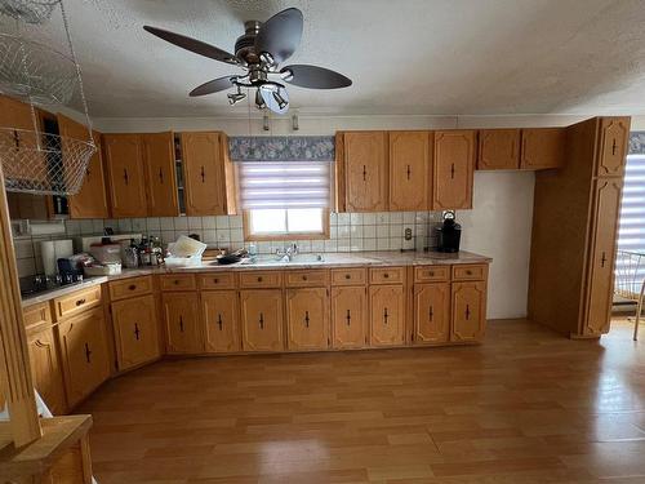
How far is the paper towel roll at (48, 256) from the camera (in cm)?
231.8
